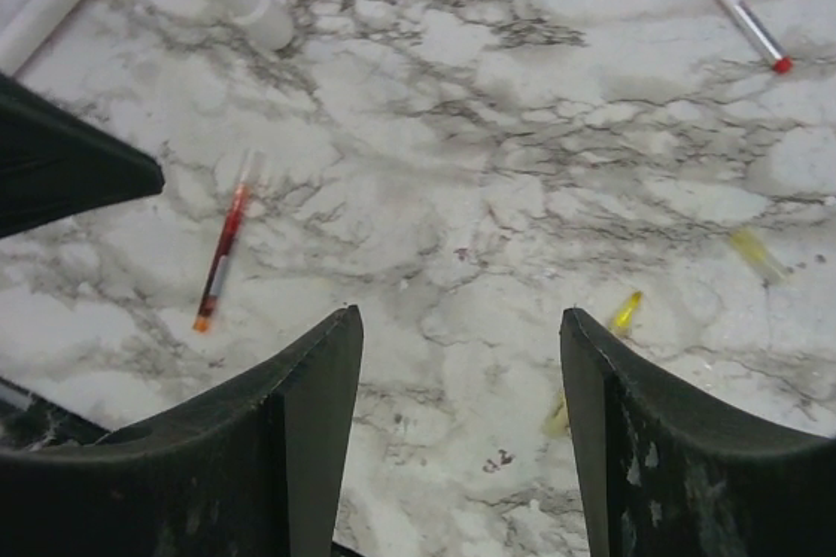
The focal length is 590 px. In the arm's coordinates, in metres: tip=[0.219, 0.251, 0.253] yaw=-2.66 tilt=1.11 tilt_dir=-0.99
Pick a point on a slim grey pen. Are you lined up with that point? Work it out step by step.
Slim grey pen: pixel (730, 2)
Spot straight below the gripper: (554, 360)
Error right in the picture: about 0.131 m
Error up in the picture: about 0.231 m
Picture right, in the arm's axes = (cos(yaw), sin(yaw)) = (cos(-2.66), sin(-2.66)) = (-0.886, -0.463)
Picture up, in the arm's axes = (-sin(yaw), cos(yaw)) = (0.463, -0.886)
Move = error right * picture right + error up * picture up = 0.131 * (-0.886, -0.463) + 0.231 * (0.463, -0.886) = (-0.009, -0.265) m
Target = tip + move = (0.219, 0.251) + (-0.009, -0.265) = (0.210, -0.014) m
Length of the move = sqrt((-0.009)^2 + (-0.265)^2) = 0.265 m
Lined up (within 0.02 m)? 0.265 >= 0.02, so no
